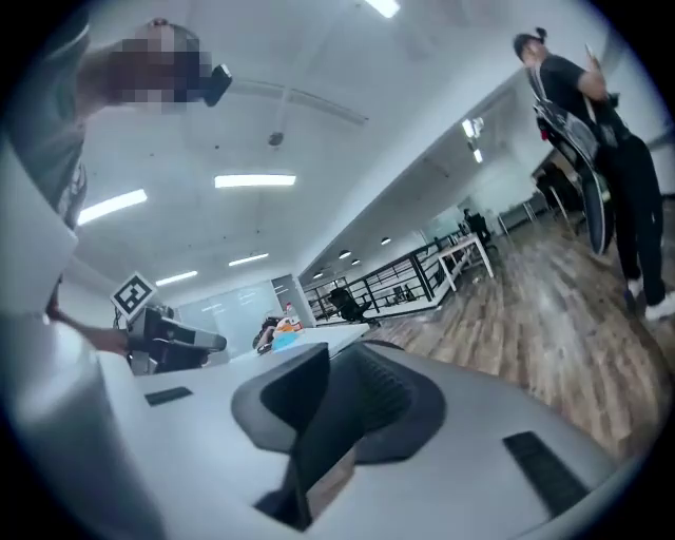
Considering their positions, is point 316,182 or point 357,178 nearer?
point 357,178

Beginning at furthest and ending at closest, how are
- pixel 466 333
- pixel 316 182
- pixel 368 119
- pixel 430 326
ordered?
pixel 316 182
pixel 368 119
pixel 430 326
pixel 466 333

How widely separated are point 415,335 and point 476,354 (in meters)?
0.938

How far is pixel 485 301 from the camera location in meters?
1.578

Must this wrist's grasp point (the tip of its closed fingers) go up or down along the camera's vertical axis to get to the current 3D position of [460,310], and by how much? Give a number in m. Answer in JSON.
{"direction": "down", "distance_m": 0.545}

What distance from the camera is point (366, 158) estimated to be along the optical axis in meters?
2.699

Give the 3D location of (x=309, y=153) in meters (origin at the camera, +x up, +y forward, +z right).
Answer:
(2.340, 2.903, -0.620)

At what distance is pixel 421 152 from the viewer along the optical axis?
6.432 ft

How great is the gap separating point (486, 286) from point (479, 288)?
0.125 metres

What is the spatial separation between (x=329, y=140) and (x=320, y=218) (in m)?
2.006

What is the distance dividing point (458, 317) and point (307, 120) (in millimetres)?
3772

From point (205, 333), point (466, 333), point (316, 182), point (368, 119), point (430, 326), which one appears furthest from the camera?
point (316, 182)

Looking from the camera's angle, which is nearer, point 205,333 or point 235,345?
point 205,333

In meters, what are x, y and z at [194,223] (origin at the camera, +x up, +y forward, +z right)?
(1.090, 3.193, -3.712)

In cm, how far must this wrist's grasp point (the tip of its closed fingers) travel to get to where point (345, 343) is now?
48.8

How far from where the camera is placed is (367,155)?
2.659 m

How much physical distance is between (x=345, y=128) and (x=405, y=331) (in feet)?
12.293

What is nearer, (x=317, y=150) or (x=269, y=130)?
(x=269, y=130)

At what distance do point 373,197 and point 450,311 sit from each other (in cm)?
234.1

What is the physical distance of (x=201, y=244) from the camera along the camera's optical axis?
13.291 ft

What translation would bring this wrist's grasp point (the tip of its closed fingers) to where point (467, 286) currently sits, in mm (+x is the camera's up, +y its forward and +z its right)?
(-325, 2314, 2332)

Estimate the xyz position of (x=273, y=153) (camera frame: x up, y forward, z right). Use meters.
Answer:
(2.173, 2.592, -1.270)

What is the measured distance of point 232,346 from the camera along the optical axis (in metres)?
4.400

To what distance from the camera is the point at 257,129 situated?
1.988 m

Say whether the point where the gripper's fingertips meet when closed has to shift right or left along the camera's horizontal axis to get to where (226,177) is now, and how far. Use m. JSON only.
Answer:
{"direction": "left", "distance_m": 1.542}

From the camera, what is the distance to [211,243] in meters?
4.252

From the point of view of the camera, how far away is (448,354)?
1.131m
